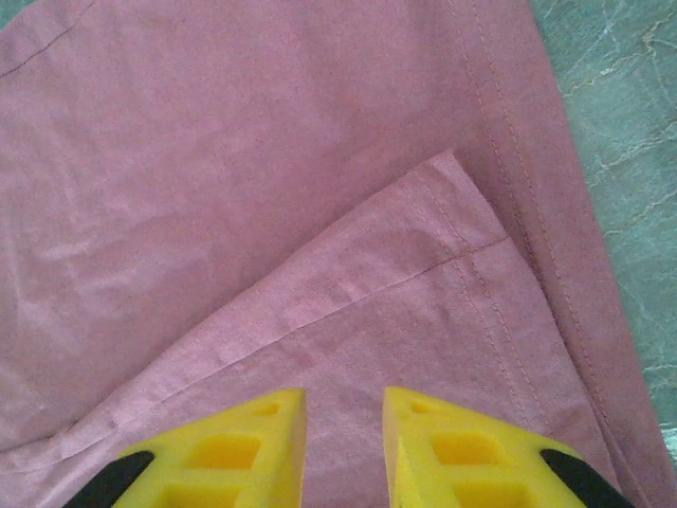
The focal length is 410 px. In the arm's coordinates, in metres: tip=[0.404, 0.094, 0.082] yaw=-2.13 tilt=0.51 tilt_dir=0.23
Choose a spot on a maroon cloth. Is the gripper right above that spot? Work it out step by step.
Maroon cloth: pixel (423, 286)
Spot straight below the gripper: (406, 331)
Offset right in the image ≈ 0.006 m
Offset up in the image ≈ 0.018 m
Image right, in the arm's axes = (cos(yaw), sin(yaw)) = (cos(-2.13), sin(-2.13)) = (-0.531, -0.848)
Image up, in the arm's axes = (-sin(yaw), cos(yaw)) = (0.848, -0.531)
Move = offset right × image right + offset up × image up = 0.006 × (-0.531, -0.848) + 0.018 × (0.848, -0.531) = (0.012, -0.015) m
Goal = tip + move = (0.404, 0.094) + (0.012, -0.015) = (0.416, 0.079) m
Distance to move = √(0.012² + (-0.015)²) = 0.019 m
Lined up (within 0.02 m)? 0.019 < 0.02, so yes
